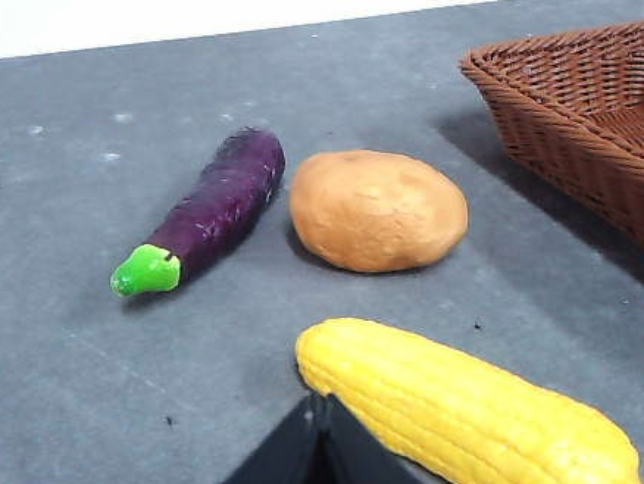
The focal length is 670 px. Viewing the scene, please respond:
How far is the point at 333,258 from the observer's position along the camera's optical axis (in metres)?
0.344

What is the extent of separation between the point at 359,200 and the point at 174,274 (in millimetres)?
96

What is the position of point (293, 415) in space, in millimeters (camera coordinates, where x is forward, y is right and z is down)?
(117, -5, 31)

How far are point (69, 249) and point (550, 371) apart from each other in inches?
10.25

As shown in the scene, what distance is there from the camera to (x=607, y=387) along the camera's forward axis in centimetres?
27.9

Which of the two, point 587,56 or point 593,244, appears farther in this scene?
point 587,56

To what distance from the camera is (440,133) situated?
504mm

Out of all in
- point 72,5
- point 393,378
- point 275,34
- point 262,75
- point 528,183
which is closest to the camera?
point 393,378

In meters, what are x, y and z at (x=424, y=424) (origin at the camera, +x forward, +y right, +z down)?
(0.226, 0.035, 0.063)

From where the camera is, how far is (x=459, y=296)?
33.4 centimetres

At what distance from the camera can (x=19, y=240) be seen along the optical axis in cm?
38.2

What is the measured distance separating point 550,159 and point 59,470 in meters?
0.308

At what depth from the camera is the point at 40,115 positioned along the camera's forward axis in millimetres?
539

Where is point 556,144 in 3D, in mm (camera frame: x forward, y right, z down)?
(377, 131, -54)

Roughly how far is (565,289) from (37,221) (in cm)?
30.1

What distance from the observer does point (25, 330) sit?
1.032 ft

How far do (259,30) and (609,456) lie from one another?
2.053ft

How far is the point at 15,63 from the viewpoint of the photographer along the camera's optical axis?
2.119 ft

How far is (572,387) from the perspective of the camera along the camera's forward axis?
279 millimetres

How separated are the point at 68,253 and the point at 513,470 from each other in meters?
0.267

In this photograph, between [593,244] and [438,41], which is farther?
[438,41]

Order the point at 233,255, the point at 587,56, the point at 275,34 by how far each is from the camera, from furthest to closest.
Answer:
1. the point at 275,34
2. the point at 587,56
3. the point at 233,255
